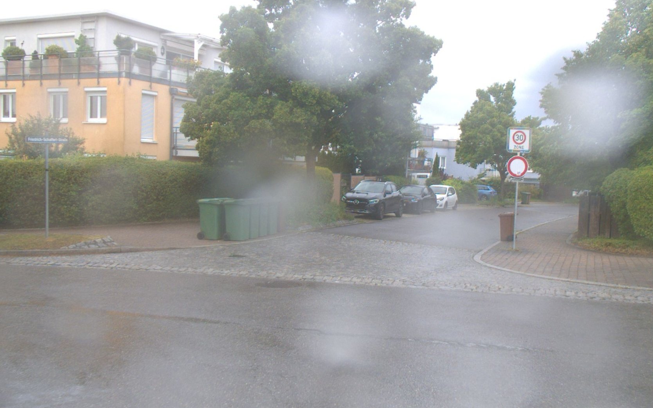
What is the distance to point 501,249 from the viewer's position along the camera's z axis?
1785cm

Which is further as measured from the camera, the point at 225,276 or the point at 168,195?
the point at 168,195

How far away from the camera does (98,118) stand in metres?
32.6

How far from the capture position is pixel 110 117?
27.4 meters

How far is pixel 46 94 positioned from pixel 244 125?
13724 millimetres

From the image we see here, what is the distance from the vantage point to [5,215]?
2107 cm

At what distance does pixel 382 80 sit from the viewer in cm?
2098

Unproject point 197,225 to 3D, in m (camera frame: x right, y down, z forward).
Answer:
(-4.27, 0.70, 21.08)

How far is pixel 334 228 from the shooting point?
2179cm

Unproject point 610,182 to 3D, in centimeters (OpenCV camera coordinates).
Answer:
(895, -64, 1969)

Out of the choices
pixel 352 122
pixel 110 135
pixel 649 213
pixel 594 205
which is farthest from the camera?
pixel 110 135

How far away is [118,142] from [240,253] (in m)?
14.7

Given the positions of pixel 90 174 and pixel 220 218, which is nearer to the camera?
pixel 220 218

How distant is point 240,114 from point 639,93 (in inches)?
577

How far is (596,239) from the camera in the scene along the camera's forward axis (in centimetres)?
1974

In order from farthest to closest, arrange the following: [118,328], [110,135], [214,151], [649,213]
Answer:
[110,135] → [214,151] → [649,213] → [118,328]

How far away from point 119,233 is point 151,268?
6.87 meters

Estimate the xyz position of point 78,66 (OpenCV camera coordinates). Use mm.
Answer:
(-10825, -5736, 27911)

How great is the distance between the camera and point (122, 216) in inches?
843

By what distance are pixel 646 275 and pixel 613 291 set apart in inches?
100

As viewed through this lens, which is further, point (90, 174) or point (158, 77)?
point (158, 77)

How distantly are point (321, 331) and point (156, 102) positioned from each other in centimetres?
2350

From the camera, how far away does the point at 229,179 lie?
23289 millimetres
